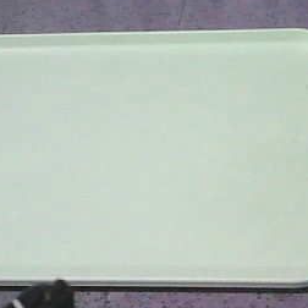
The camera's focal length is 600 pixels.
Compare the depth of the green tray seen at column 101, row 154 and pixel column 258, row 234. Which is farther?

The green tray seen at column 101, row 154 sits farther back.

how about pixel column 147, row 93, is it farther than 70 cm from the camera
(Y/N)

N

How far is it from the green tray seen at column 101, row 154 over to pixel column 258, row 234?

Roughly 13.5 cm in a straight line.

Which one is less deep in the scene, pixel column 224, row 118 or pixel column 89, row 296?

Pixel column 89, row 296 is in front.

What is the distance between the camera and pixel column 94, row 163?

About 43.6 cm from the camera.

